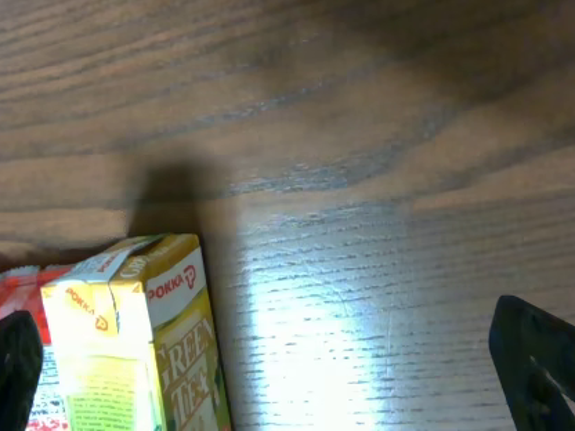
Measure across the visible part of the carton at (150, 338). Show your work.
Physical span ≈ 6.1 cm
Endpoints: (57, 356), (213, 327)
Apparent span = √((213 − 57)² + (356 − 327)²) = 159 px
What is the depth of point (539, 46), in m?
0.149
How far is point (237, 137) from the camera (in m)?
0.181
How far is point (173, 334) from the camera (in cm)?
15.5
